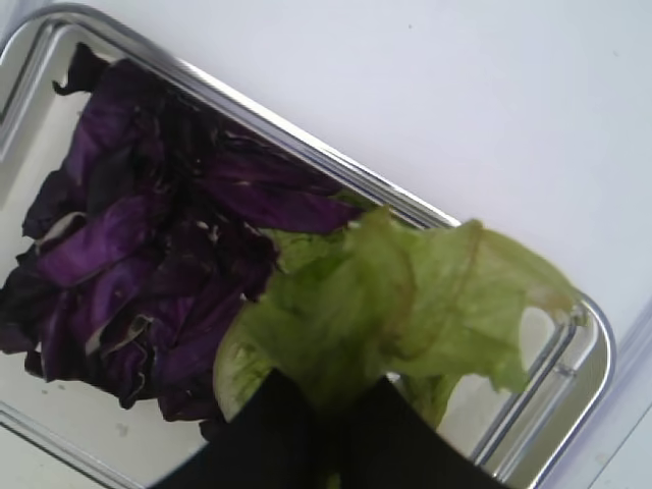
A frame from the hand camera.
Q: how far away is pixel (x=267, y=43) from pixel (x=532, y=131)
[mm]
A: 110 millimetres
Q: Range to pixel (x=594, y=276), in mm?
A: 204 millimetres
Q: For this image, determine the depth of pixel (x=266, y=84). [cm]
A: 20.0 centimetres
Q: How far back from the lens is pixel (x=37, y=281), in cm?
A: 20.0 centimetres
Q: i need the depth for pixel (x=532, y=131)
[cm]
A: 19.7 centimetres
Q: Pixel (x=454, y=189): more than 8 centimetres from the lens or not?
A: Yes
